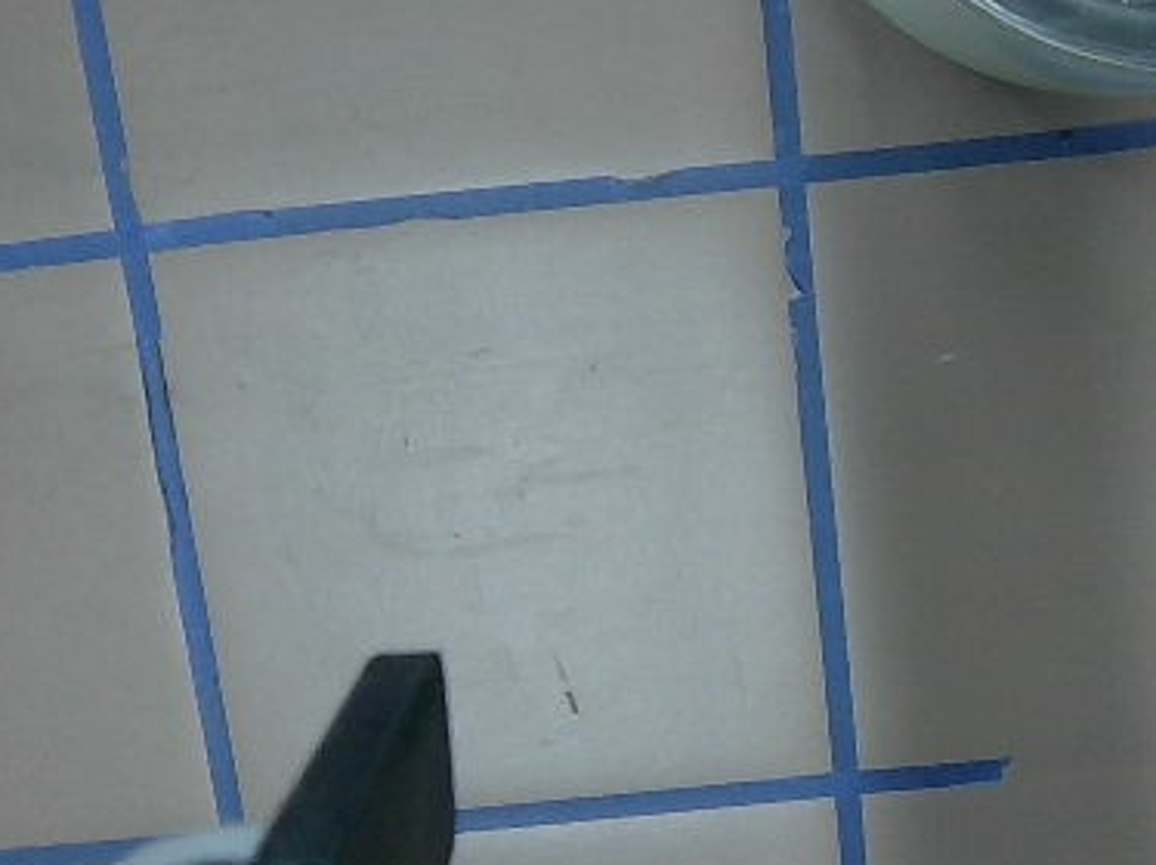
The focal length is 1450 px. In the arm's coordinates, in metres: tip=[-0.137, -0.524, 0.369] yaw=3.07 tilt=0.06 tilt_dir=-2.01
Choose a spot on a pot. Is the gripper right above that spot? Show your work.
Pot: pixel (999, 35)
Spot straight below the gripper: (810, 288)
Gap right in the picture: about 0.049 m
Gap up in the picture: about 0.083 m
Picture right, in the arm's axes = (cos(yaw), sin(yaw)) = (cos(3.07), sin(3.07)) = (-0.997, 0.072)
Picture up, in the arm's axes = (-sin(yaw), cos(yaw)) = (-0.072, -0.997)
Move = gap right * picture right + gap up * picture up = 0.049 * (-0.997, 0.072) + 0.083 * (-0.072, -0.997) = (-0.055, -0.079) m
New position = tip + move = (-0.137, -0.524) + (-0.055, -0.079) = (-0.192, -0.603) m
Length of the move = sqrt((-0.055)^2 + (-0.079)^2) = 0.096 m
Lined up (within 0.02 m)? 0.096 >= 0.02, so no
